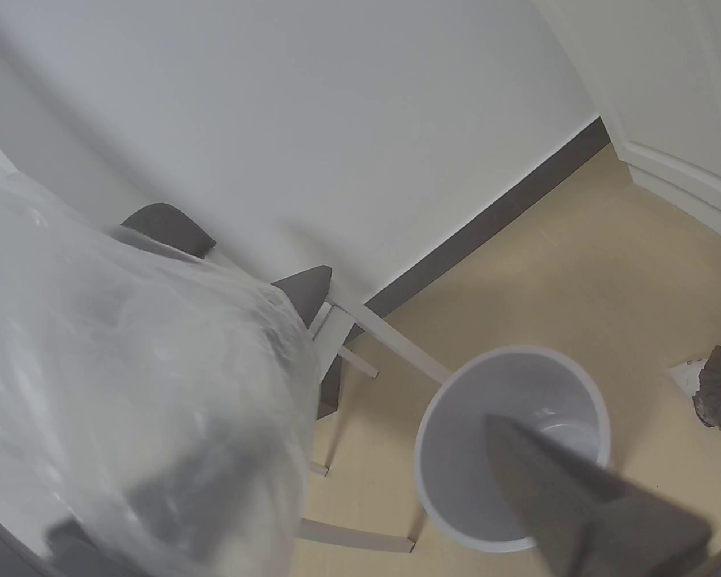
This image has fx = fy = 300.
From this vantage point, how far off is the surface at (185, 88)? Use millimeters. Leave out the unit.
629
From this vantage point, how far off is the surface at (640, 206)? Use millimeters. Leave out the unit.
492
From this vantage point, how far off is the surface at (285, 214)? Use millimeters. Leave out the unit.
851
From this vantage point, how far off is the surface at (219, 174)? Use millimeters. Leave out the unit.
779
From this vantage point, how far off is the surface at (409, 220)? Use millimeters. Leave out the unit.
850
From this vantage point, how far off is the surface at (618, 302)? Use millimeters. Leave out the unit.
450
